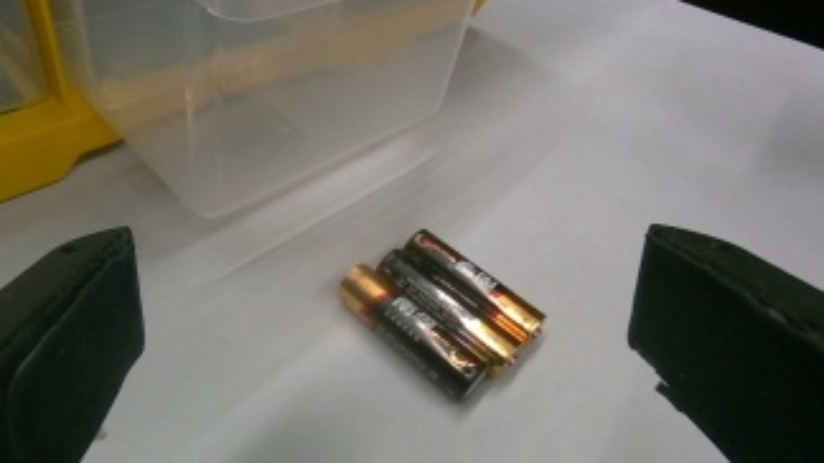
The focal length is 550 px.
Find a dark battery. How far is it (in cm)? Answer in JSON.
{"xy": [423, 339], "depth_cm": 16.0}
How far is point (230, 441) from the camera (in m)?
0.14
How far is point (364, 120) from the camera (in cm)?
18.5
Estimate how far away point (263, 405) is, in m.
0.15
